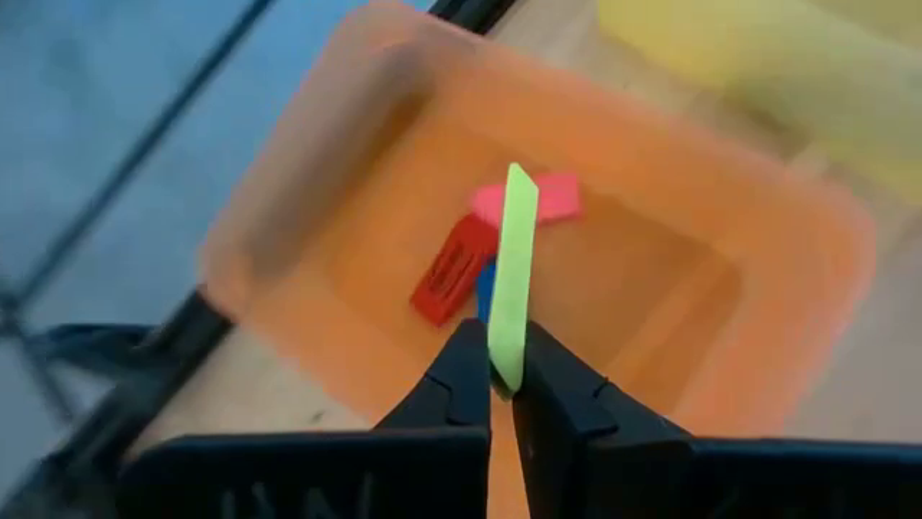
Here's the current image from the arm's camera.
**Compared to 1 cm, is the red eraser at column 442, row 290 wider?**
Yes

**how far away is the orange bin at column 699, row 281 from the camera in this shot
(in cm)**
Estimated at 19.0 cm.

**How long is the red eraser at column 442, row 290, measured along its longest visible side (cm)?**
That's around 5.2 cm.

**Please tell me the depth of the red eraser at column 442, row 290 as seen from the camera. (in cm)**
It's about 21.3 cm away.

